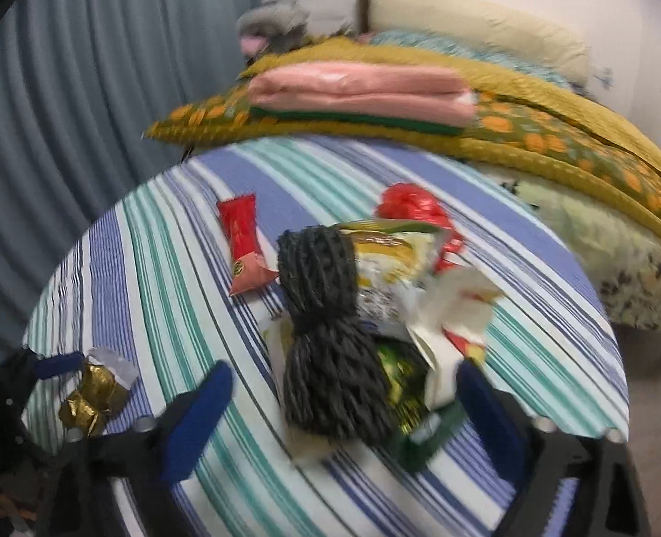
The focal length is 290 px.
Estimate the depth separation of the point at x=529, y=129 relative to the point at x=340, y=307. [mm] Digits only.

205

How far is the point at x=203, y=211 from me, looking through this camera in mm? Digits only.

306

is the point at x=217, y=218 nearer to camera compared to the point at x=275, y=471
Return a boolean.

false

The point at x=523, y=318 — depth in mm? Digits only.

193

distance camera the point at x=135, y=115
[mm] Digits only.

998

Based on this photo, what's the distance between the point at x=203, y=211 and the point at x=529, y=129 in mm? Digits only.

491

